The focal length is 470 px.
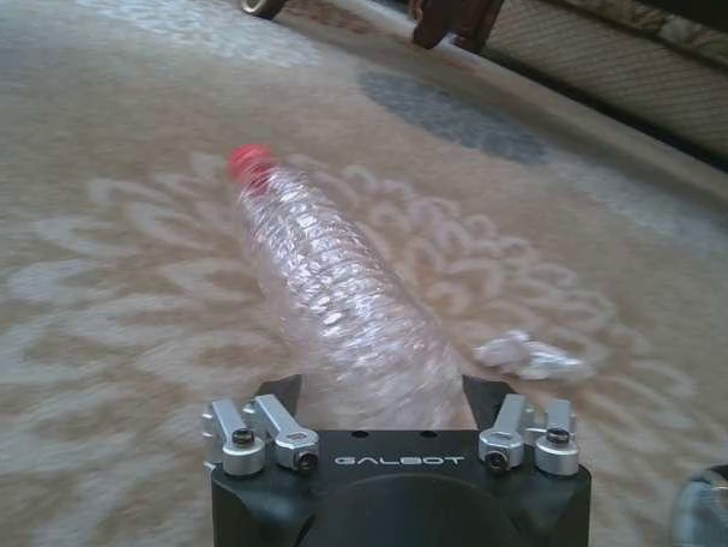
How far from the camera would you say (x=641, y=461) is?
0.264 m

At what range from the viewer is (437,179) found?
1.749 ft

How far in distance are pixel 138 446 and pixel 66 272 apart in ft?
0.358

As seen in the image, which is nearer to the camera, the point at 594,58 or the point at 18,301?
the point at 18,301

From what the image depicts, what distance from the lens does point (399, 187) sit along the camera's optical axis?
0.474 metres

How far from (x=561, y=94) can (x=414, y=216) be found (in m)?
1.594

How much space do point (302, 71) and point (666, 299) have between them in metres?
0.586

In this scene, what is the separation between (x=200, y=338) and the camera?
0.229m

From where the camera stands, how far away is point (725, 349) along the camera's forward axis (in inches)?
16.74

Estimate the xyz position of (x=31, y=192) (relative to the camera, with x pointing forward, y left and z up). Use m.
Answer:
(0.275, 0.196, 0.048)

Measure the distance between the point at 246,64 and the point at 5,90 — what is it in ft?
1.144

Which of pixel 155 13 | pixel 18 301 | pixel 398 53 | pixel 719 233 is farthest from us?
pixel 398 53

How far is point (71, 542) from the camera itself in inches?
5.66

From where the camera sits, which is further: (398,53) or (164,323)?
(398,53)

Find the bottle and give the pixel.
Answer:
(330, 302)

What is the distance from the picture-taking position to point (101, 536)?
0.148 meters

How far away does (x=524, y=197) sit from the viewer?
59.1cm

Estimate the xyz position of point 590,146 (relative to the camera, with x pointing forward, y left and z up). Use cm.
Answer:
(105.7, -50.8, 28.4)
